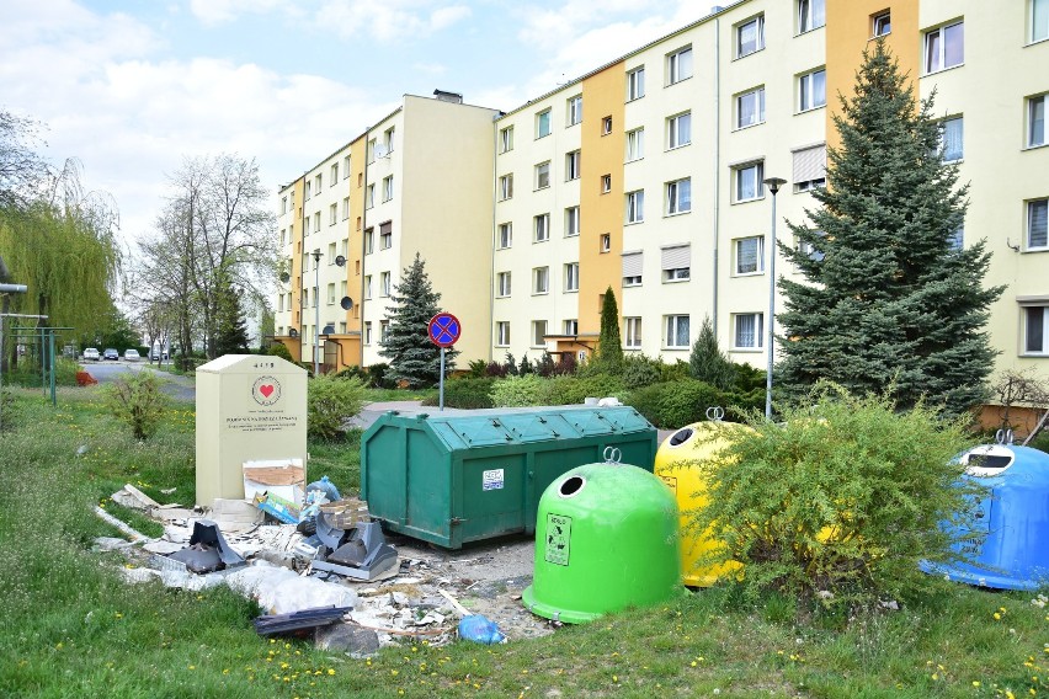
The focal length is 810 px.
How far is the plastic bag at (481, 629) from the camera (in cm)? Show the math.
Endpoints: (457, 628), (504, 636)
Real size ~ 33.4 cm
Size in the image = sqrt((504 - 457)**2 + (636 - 628)**2) = 48 px
Distance from the camera = focal length * real size / size in the image = 810 * 33.4 / 48 = 563.6 cm
